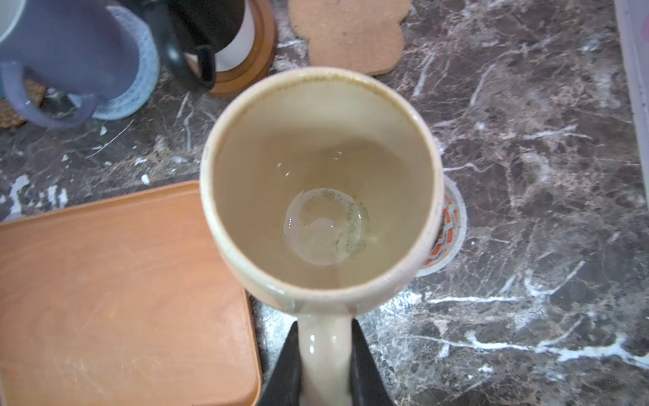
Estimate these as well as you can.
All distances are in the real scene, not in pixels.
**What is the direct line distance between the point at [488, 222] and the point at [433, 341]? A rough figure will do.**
Around 12 centimetres

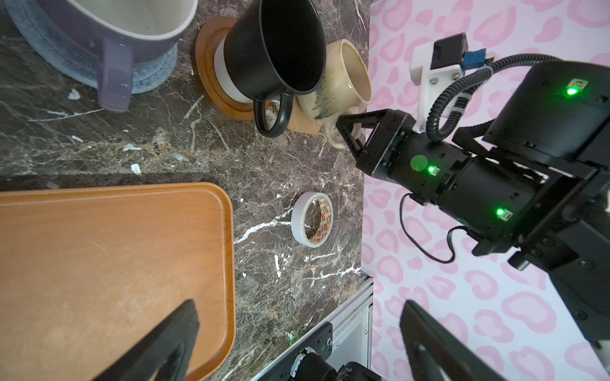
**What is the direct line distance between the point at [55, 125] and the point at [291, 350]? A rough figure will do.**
Around 43 centimetres

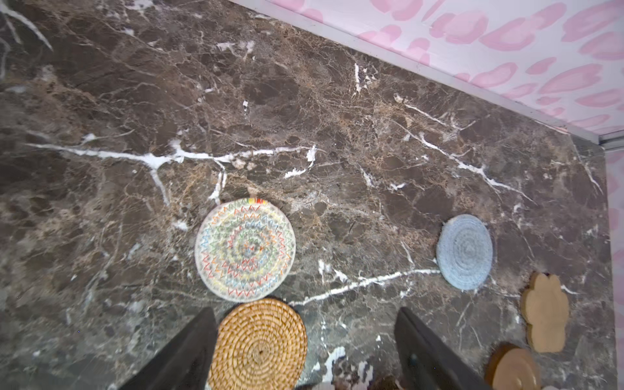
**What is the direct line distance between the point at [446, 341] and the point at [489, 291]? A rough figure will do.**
Around 11 centimetres

